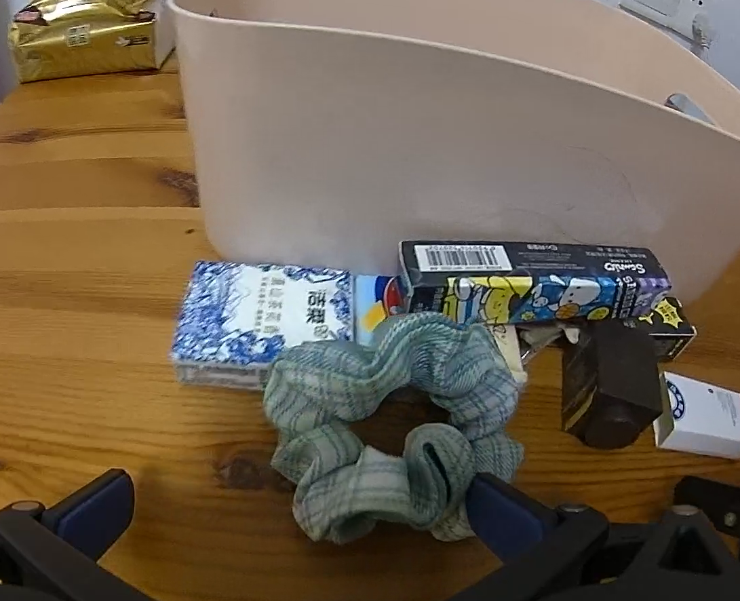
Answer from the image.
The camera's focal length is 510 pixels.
### How far is the tall beige bin at (x=437, y=135) from where the picture was taken?
About 15.2 centimetres.

### Which has the lower depth value, the blue-and-white patterned box at (x=260, y=317) or the gold tissue pack at (x=81, y=36)?
The blue-and-white patterned box.

### How far back from the lens is the long cartoon carton at (x=532, y=280)?
About 17.2 centimetres.

### distance the long cartoon carton at (x=532, y=280) and point (x=367, y=434)
About 8.0 centimetres.

### Find the depth of point (x=367, y=434).
About 17.7 centimetres.

### Give the 3D distance separating the blue-and-white patterned box at (x=260, y=317) and point (x=82, y=65).
About 32.0 centimetres.

### Please estimate how far point (x=612, y=205) lies from the gold tissue pack at (x=81, y=36).
About 38.5 centimetres.

### What is the distance between the camera and point (x=612, y=205)?
About 17.7 centimetres.

